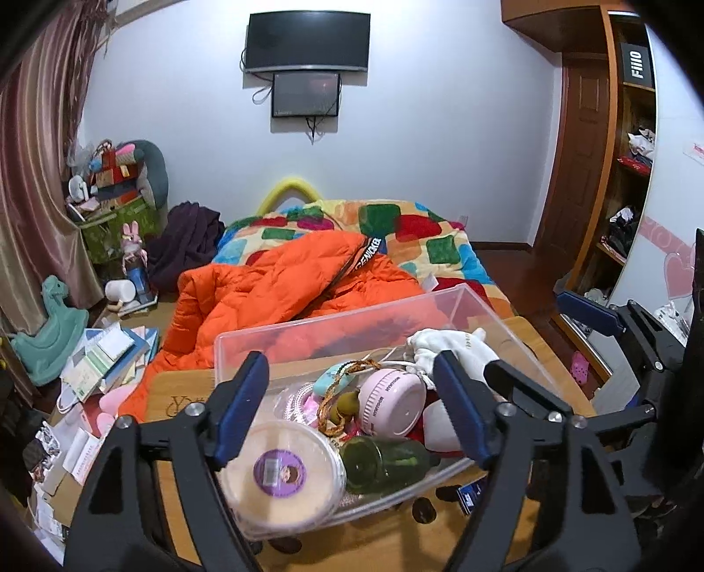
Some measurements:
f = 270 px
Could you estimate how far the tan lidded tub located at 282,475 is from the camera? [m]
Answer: Roughly 0.11 m.
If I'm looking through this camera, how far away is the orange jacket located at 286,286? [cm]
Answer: It's roughly 35 cm from the lens.
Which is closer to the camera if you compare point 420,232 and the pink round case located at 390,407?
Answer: The pink round case located at 390,407, by the look of it.
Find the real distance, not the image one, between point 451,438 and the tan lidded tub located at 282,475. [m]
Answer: The distance is about 0.13 m.
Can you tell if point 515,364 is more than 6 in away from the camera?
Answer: yes
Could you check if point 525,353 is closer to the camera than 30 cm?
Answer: yes
